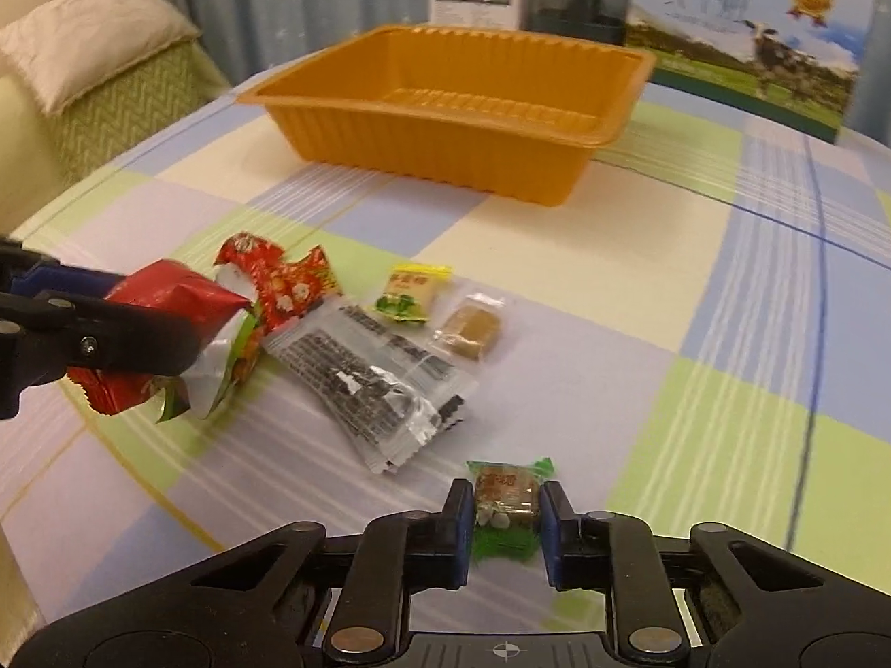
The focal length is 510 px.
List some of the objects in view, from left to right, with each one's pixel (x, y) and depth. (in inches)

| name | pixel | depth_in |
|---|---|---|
| yellow candy packet | [409, 294] | 9.2 |
| clear candy packet | [471, 332] | 8.6 |
| orange plastic bin | [522, 115] | 16.0 |

